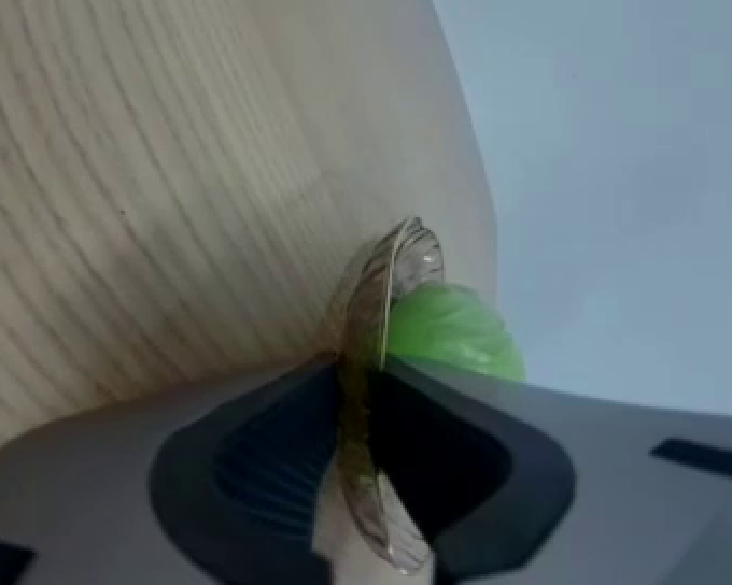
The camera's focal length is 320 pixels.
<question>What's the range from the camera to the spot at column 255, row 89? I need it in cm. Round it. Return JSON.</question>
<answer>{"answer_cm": 10}</answer>
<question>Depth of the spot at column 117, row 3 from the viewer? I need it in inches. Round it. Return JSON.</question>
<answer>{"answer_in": 2}</answer>
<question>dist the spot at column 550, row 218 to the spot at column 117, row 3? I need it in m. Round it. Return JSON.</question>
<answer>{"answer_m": 0.93}</answer>
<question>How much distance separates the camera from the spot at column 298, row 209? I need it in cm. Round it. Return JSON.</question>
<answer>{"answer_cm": 13}</answer>
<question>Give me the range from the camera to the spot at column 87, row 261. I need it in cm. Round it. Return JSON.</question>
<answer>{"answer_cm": 6}</answer>
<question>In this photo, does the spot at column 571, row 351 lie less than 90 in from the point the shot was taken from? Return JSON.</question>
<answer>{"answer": true}</answer>
